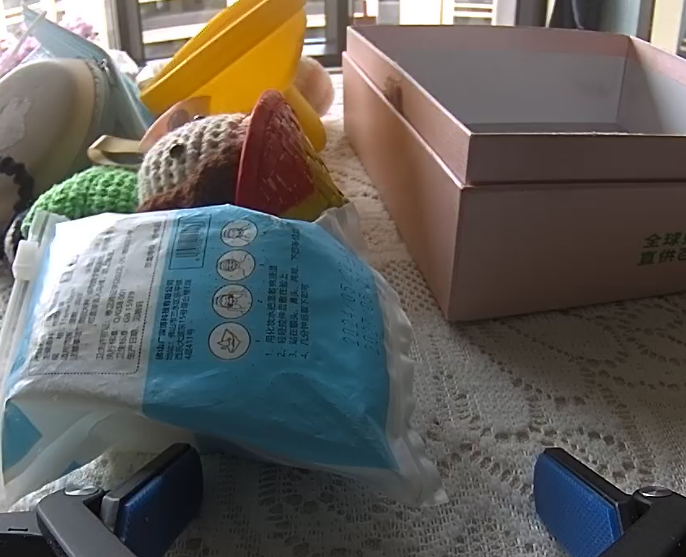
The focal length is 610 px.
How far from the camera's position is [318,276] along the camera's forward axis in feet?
0.489

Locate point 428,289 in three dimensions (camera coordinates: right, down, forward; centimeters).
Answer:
(3.2, 0.4, 22.4)

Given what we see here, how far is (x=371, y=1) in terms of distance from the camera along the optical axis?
1831mm

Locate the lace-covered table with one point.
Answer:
(648,363)

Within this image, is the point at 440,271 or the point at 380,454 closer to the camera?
the point at 380,454

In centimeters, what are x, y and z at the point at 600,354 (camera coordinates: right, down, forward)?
(8.8, 2.5, 19.3)

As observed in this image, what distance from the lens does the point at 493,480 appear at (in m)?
0.153

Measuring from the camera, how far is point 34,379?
130 mm

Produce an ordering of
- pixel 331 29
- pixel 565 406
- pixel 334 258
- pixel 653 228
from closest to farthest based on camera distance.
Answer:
pixel 334 258 → pixel 565 406 → pixel 653 228 → pixel 331 29

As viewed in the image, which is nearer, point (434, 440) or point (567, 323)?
point (434, 440)

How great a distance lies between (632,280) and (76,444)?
0.629ft

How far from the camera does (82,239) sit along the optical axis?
160 millimetres

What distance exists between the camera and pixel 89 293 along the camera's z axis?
0.144m

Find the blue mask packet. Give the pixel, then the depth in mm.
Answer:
(209, 339), 135 mm

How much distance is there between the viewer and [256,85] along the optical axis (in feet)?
0.835

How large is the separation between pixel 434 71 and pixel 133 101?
179 mm

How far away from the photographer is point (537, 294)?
20.4 cm

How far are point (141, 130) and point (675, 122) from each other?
299 mm

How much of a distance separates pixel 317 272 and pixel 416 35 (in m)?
0.236
